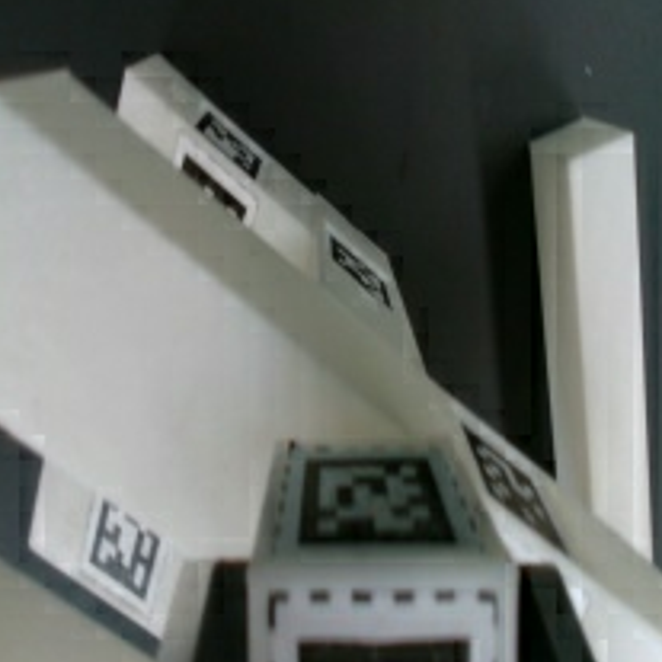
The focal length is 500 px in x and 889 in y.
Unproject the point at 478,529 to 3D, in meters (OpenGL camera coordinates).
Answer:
(0.019, -0.014, -0.065)

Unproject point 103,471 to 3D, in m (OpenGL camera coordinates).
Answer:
(-0.041, -0.014, -0.092)

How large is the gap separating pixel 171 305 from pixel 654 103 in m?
0.183

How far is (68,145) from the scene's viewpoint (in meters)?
0.085

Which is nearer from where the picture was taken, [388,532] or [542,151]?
[388,532]

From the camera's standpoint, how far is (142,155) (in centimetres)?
10.3

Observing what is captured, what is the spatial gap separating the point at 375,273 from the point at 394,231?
0.030m

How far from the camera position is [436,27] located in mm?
178

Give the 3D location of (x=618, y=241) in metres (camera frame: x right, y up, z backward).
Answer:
(0.092, 0.016, -0.162)

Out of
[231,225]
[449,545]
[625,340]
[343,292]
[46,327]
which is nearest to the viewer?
[449,545]

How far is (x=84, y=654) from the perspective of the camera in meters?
0.124

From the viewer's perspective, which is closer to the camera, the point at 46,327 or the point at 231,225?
the point at 46,327

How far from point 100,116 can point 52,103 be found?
0.040 feet

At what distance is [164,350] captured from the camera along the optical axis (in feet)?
0.292

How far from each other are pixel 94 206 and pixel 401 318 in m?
0.089

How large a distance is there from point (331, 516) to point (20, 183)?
0.059 m

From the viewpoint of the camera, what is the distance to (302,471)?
7.8 centimetres

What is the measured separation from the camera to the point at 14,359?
8.8 cm

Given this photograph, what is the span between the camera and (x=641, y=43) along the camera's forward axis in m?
0.182

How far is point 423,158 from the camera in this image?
0.610 ft

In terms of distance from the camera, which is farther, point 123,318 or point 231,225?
point 231,225

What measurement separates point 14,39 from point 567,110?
0.641 feet

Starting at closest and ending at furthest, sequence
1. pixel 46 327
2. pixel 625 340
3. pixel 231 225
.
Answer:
pixel 46 327, pixel 231 225, pixel 625 340
